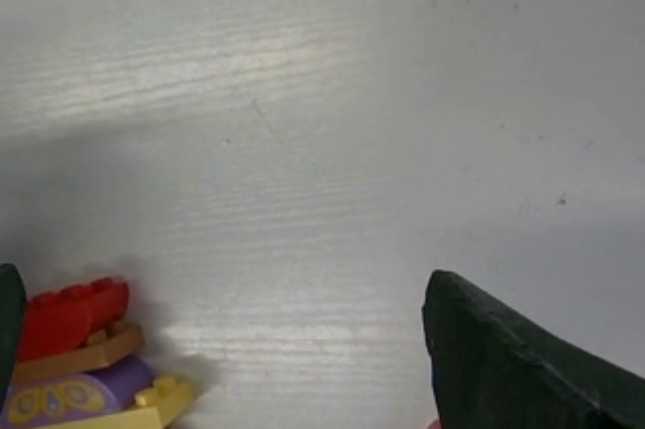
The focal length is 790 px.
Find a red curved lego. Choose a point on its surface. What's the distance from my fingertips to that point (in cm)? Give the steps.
Where the fingertips would meet: pixel (219, 289), depth ≈ 14.9 cm
Red curved lego: pixel (60, 320), depth ≈ 31.7 cm
Forward = object depth - fingertip depth = 31.7 - 14.9 = 16.8 cm
Right of the fingertips ≈ -7.0 cm
Down from the fingertips ≈ 3.4 cm
Distance = sqrt(forward^2 + right^2 + down^2) = sqrt(16.8^2 + (-7.0)^2 + 3.4^2) = 18.5 cm
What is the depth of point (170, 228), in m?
0.326
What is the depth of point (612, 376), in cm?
9.3
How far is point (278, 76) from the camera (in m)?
0.302
